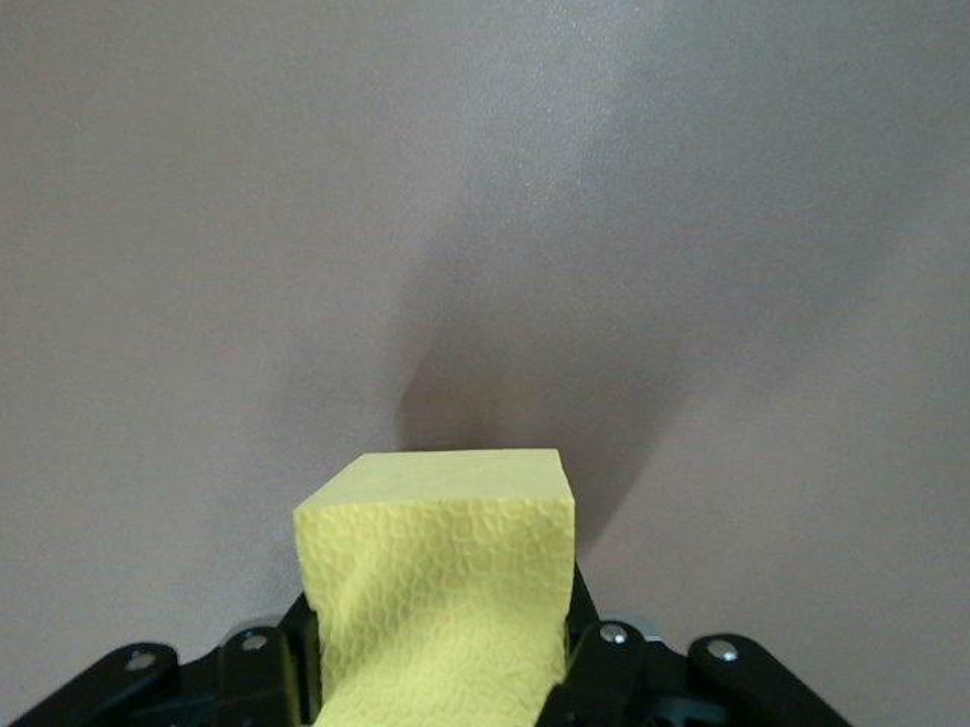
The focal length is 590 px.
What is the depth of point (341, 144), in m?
0.189
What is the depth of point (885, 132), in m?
0.180
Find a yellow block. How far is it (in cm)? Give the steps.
Position in the image: (435, 553)
Edge pixels: (305, 588), (570, 588)
Size in pixels = 570 - 305 = 265 px
Real size ≈ 5.5 cm
Distance from the camera = focal length · real size / size in pixels = 590 · 5.5 / 265 = 12.2 cm
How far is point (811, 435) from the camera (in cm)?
19.5
